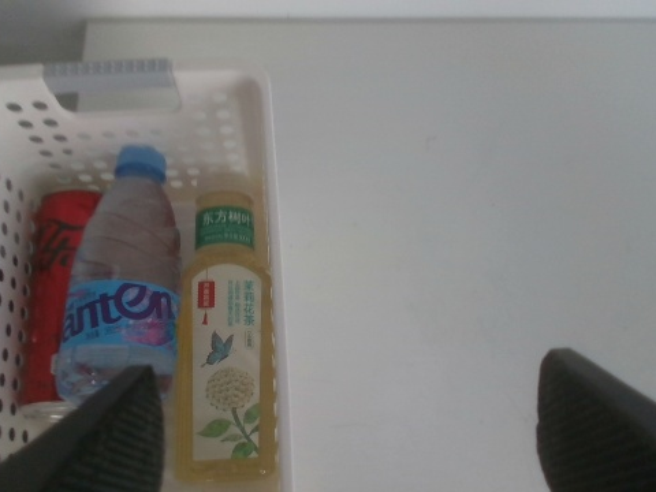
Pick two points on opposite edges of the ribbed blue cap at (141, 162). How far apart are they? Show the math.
Real size ≈ 2.8 cm
Opposite edges: (118, 159), (165, 166)
Size in the image = √((165 - 118)² + (166 - 159)²) = 48 px
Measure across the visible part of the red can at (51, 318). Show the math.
Real size ≈ 14.6 cm
Opposite edges: (37, 417), (70, 190)
Size in the image = √((70 - 37)² + (417 - 190)²) = 229 px
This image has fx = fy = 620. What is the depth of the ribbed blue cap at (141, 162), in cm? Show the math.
Distance from the camera = focal length × real size / size in the image = 620 × 2.8 / 48 = 36.2 cm
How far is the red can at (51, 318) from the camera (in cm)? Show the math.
Distance from the camera = focal length × real size / size in the image = 620 × 14.6 / 229 = 39.5 cm
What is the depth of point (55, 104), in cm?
36.1
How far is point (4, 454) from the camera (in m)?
0.346
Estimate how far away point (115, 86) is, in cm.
34.5
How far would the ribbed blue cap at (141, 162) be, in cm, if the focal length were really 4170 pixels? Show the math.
Distance from the camera = focal length × real size / size in the image = 4170 × 2.8 / 48 = 243.2 cm
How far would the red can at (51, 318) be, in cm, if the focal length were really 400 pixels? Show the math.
Distance from the camera = focal length × real size / size in the image = 400 × 14.6 / 229 = 25.5 cm
